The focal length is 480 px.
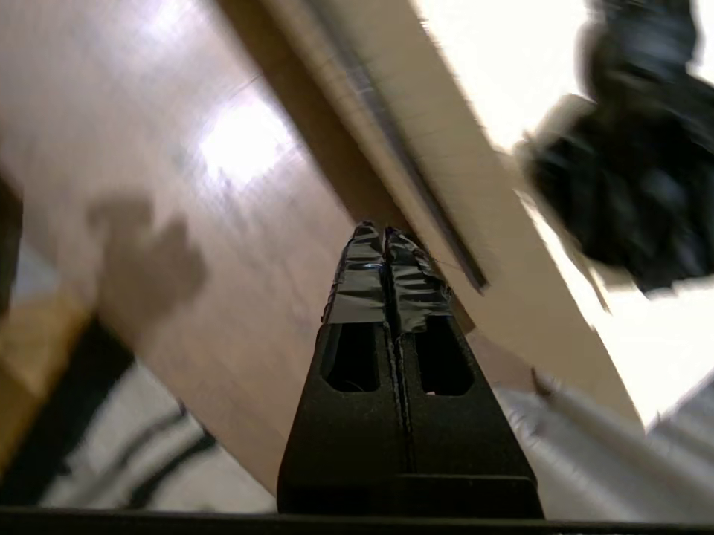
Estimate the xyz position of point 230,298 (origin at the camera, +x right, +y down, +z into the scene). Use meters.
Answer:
(-0.195, 0.048, 0.738)

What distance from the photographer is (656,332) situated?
0.43 m

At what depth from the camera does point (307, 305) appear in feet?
2.55

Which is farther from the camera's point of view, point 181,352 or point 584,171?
point 181,352

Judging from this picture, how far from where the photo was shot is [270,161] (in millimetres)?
720

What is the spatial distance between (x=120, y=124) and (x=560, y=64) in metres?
0.56

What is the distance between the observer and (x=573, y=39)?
0.35 metres

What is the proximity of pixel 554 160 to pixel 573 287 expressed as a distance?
0.402 feet

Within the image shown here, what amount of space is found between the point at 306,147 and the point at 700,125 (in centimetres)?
52.7

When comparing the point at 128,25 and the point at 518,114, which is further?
the point at 128,25

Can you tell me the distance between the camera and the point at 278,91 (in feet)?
2.32

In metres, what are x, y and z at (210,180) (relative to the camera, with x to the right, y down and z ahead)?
(-0.213, -0.127, 0.700)

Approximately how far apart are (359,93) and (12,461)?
702 mm

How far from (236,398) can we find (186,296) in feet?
0.60

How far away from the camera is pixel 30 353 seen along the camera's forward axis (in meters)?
0.66

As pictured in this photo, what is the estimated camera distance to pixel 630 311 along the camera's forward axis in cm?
41.5

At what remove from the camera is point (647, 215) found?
31.7 centimetres

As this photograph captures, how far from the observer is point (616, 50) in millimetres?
317

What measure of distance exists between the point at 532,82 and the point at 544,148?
0.06 m

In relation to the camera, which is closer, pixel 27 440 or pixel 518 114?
pixel 518 114

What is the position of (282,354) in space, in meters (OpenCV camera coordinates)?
(-0.121, 0.141, 0.777)
